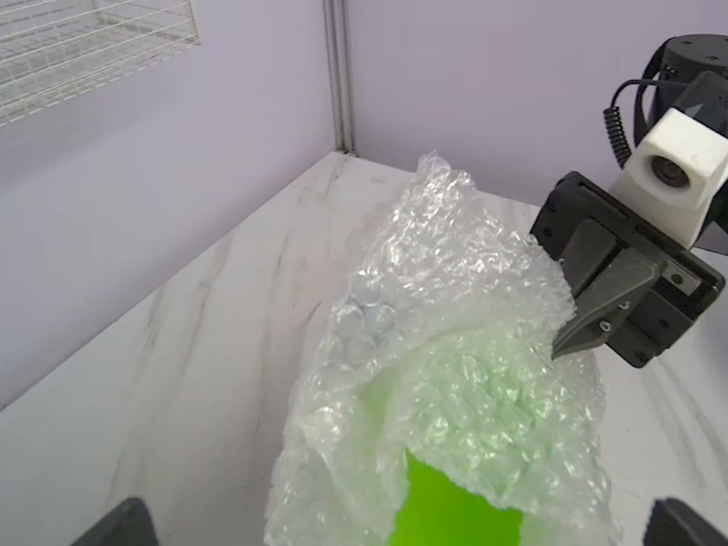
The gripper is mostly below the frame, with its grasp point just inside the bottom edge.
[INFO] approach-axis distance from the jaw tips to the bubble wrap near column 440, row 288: 7 centimetres.
